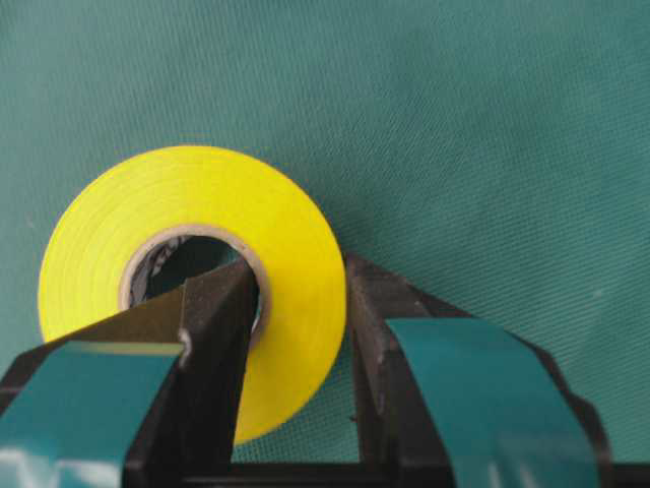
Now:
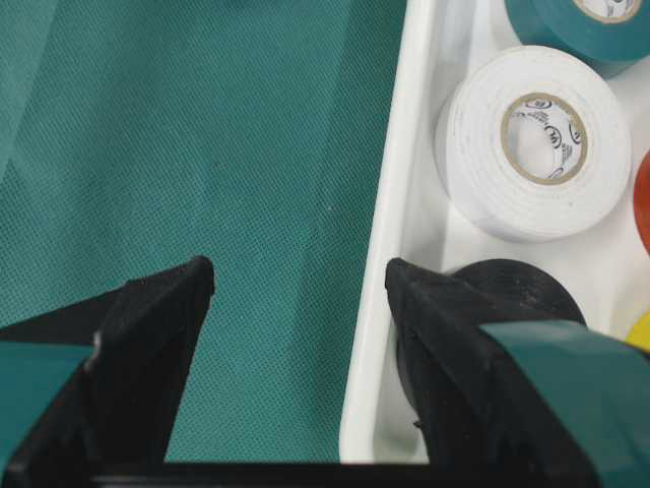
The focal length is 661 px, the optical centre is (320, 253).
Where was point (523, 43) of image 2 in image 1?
out of view
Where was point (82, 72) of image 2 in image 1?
out of view
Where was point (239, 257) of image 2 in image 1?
out of view
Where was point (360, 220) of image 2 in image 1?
out of view
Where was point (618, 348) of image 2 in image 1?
on the gripper
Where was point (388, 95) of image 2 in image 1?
out of view
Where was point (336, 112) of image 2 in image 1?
out of view
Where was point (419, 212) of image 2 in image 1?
out of view
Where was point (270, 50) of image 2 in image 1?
out of view
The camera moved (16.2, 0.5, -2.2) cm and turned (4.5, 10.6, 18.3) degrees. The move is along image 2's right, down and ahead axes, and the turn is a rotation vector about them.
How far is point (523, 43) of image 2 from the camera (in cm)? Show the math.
Match in image 1: out of view, so can't triangulate
Depth by eye ≈ 28.0 cm
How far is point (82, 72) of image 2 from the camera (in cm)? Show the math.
Match in image 1: out of view, so can't triangulate
Depth by eye ≈ 24.1 cm
